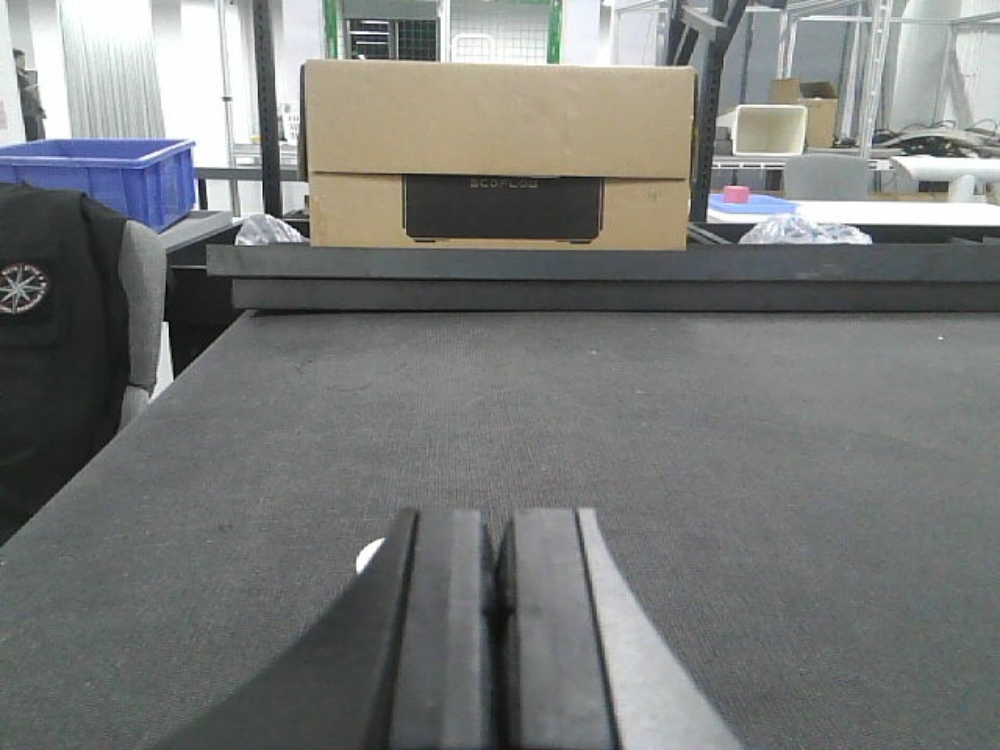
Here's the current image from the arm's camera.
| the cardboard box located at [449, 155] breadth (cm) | 20.8 |
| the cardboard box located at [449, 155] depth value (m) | 0.897 |
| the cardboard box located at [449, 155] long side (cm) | 44.8 |
